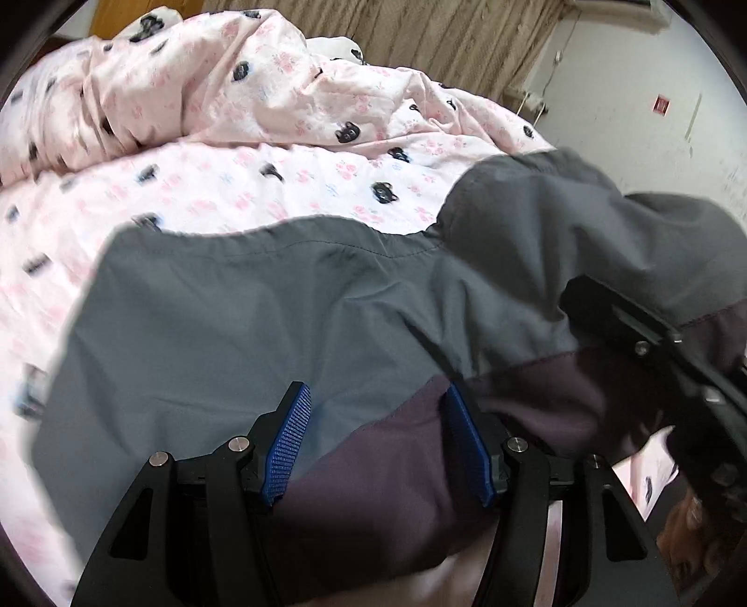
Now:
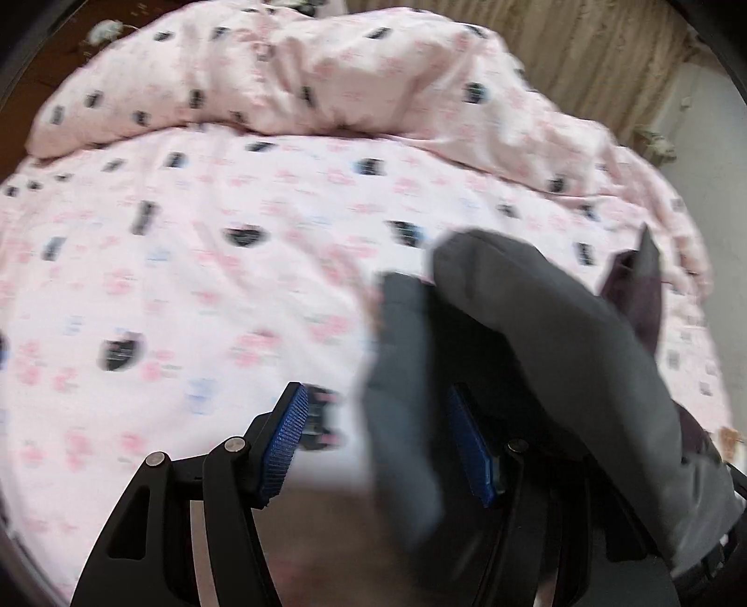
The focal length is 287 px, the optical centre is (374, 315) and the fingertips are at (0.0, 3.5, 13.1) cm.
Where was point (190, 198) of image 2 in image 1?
[14, 243]
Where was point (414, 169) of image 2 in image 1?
[185, 162]
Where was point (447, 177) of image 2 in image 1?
[213, 160]
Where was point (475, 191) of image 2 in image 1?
[242, 164]
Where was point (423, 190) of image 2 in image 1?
[186, 180]
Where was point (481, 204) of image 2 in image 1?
[242, 175]
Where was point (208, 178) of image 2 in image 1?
[28, 222]
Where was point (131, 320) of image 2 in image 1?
out of view
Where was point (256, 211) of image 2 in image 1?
[49, 242]
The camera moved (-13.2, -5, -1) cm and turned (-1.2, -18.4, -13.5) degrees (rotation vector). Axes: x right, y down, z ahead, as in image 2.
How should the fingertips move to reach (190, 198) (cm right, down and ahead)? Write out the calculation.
Match in image 1: (14, 243)
Lens distortion: too large to triangulate
Estimated depth: about 21.4 cm
Right of the camera: about -17.5 cm
Down from the camera: about -11.1 cm
From the fingertips = (right, down, depth) - fingertips = (-17.5, -11.1, 21.4) - (0.0, 3.5, 13.1) = (-17.5, -14.6, 8.3) cm
Between the fingers? no
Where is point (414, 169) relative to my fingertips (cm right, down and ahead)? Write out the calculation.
Match in image 1: (185, 162)
Lens distortion: too large to triangulate
Estimated depth: about 29.9 cm
Right of the camera: about 4.6 cm
Down from the camera: about -16.9 cm
From the fingertips = (right, down, depth) - fingertips = (4.6, -16.9, 29.9) - (0.0, 3.5, 13.1) = (4.6, -20.4, 16.8) cm
Between the fingers? no
